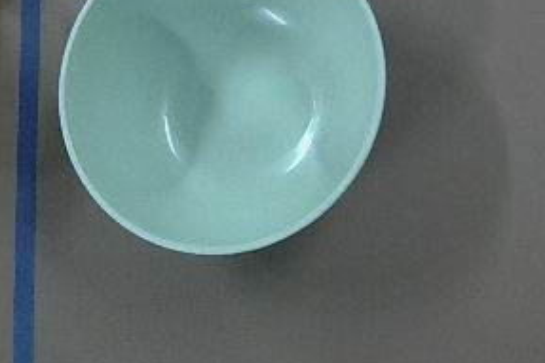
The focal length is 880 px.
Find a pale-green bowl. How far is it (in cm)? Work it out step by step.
Position in the image: (221, 84)
Edge pixels: (59, 88), (386, 88)
Size in pixels = 386 - 59 = 327 px
Real size ≈ 13.5 cm
Depth = focal length · real size / size in pixels = 880 · 13.5 / 327 = 36.3 cm
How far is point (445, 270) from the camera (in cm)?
37.9
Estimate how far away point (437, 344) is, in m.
0.375
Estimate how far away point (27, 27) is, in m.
0.431
